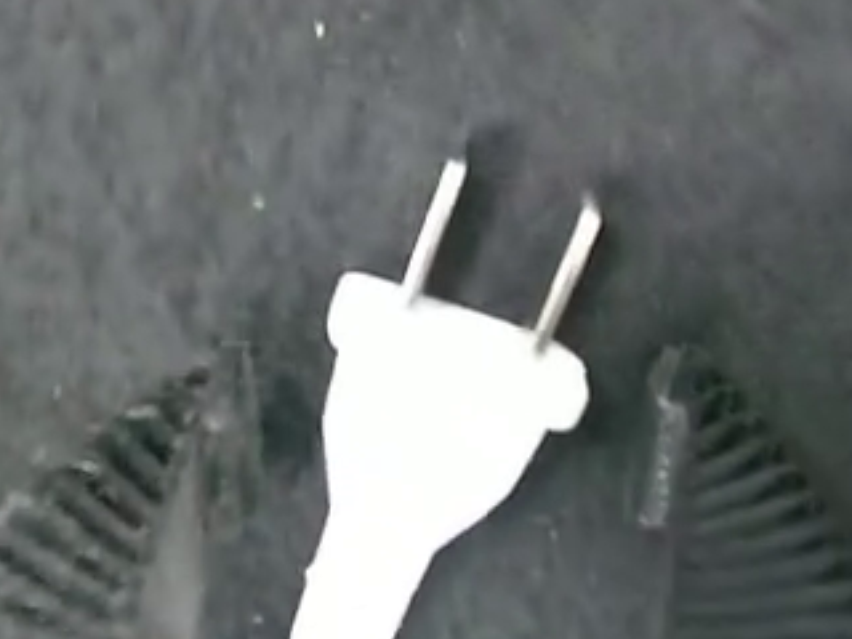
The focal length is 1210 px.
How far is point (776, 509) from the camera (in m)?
0.100
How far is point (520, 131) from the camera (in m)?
0.110
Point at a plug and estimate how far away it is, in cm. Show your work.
Pixel: (427, 456)
Endpoints: (324, 414), (544, 439)
Size in pixels = √((544 - 324)² + (439 - 414)²) = 221 px
Real size ≈ 2.1 cm
Distance from the camera = focal length · real size / size in pixels = 1210 · 2.1 / 221 = 11.5 cm
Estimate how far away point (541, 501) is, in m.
0.122
